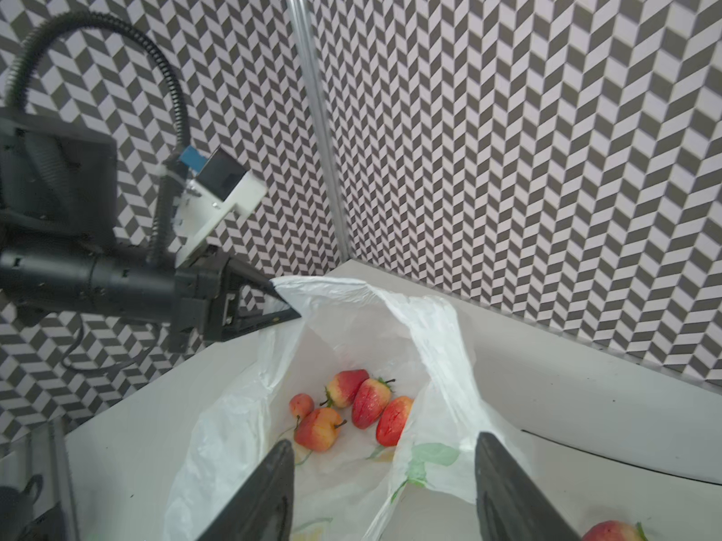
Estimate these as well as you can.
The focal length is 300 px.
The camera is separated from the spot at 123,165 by 54.2 centimeters.
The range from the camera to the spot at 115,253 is 22.3 centimeters.
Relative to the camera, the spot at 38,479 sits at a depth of 43.5 centimeters.
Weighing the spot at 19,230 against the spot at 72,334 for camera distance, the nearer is the spot at 19,230.
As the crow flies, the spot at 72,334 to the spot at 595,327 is 91.6 centimeters.
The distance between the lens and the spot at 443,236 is 65.1 centimeters.
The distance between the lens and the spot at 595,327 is 50.8 centimeters.
